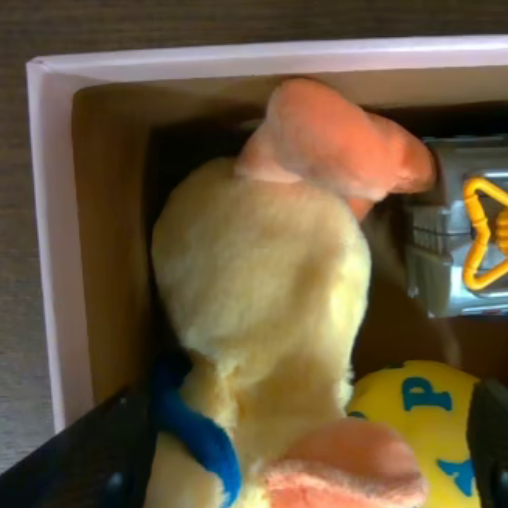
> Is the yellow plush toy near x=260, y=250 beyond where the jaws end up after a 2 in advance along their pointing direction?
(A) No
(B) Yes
A
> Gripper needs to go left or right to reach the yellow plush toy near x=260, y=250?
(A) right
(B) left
B
